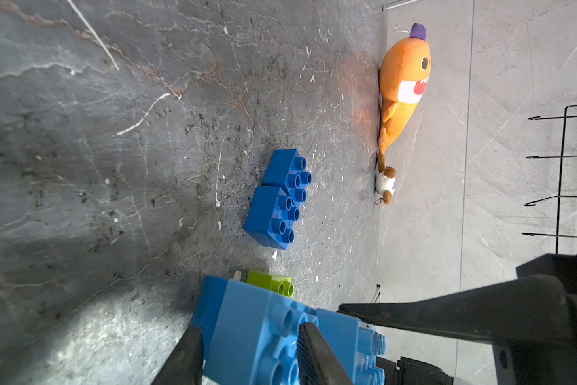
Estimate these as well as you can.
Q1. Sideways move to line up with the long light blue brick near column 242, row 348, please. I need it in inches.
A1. 0.1 inches to the left.

